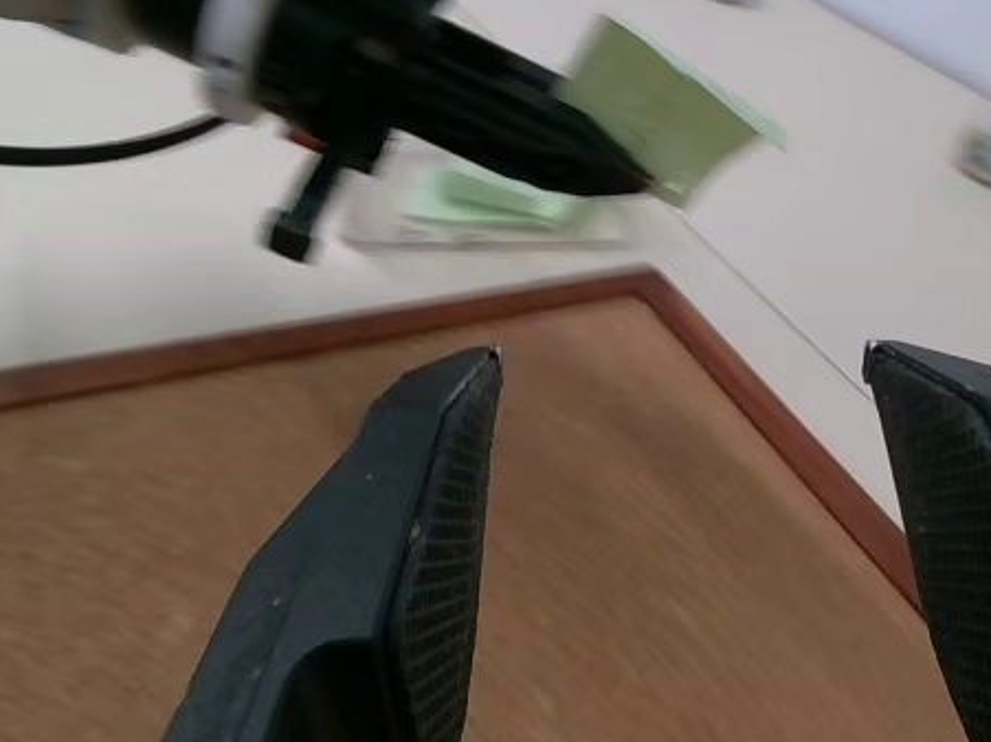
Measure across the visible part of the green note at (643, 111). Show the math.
Real size ≈ 4.6 cm
Endpoints: (574, 67), (722, 162)
Apparent size = √((722 − 574)² + (162 − 67)²) = 176 px
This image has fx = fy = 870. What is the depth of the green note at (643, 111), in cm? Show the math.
Distance from the camera = focal length × real size ÷ apparent size = 870 × 4.6 ÷ 176 = 22.7 cm
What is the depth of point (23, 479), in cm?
24.0
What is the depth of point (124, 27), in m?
0.21
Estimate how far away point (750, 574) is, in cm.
26.0
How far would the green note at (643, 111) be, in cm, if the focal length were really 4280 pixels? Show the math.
Distance from the camera = focal length × real size ÷ apparent size = 4280 × 4.6 ÷ 176 = 111.9 cm
